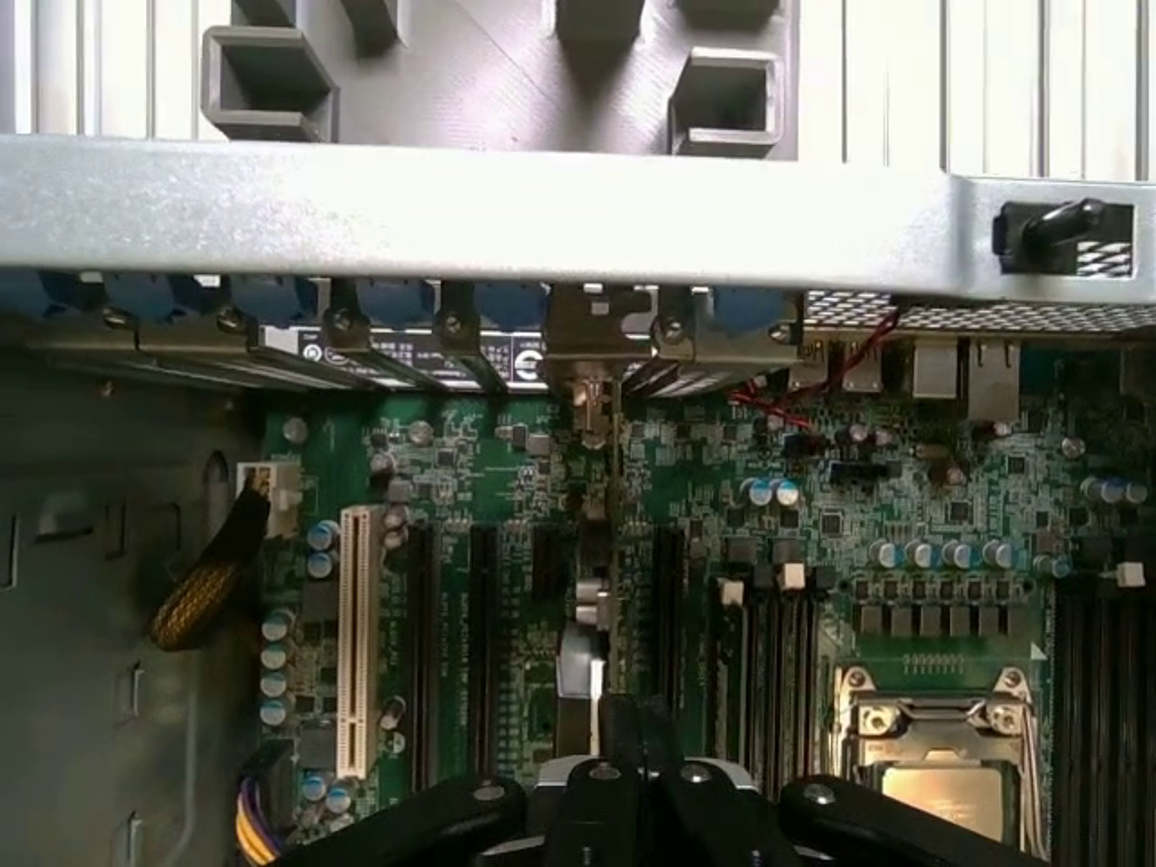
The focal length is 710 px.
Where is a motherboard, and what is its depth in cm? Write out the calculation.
Pixel: (828, 586)
Endpoints: (264, 587), (1055, 600)
Span in pixels = sqrt((1055 - 264)^2 + (600 - 587)^2) = 791 px
Actual span: about 27.3 cm
Distance from the camera = focal length * actual span / span in pixels = 710 * 27.3 / 791 = 24.5 cm
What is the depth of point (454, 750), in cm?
23.7
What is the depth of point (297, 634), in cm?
23.4
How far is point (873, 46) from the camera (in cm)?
27.0
